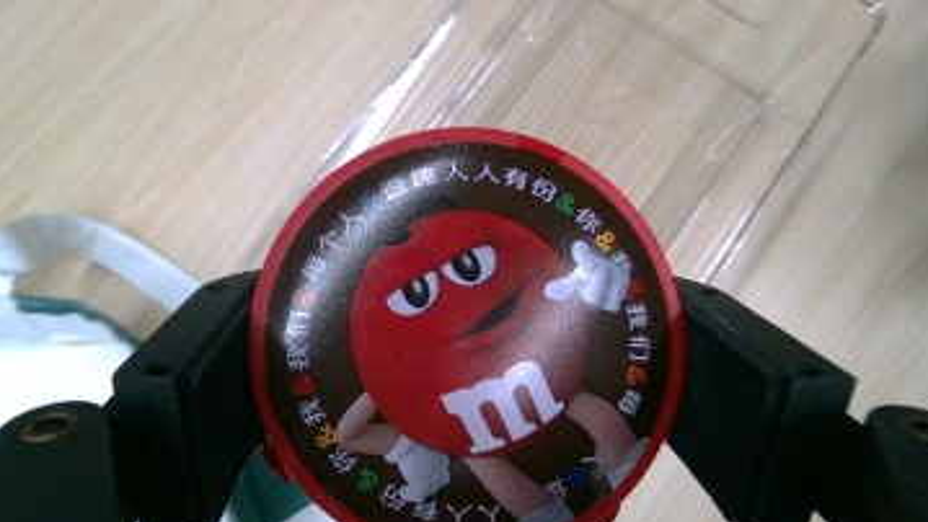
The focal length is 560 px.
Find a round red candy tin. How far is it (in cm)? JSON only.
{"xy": [469, 344], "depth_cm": 8.6}
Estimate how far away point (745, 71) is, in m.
0.32
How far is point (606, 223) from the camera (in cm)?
8.5
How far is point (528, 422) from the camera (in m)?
0.09
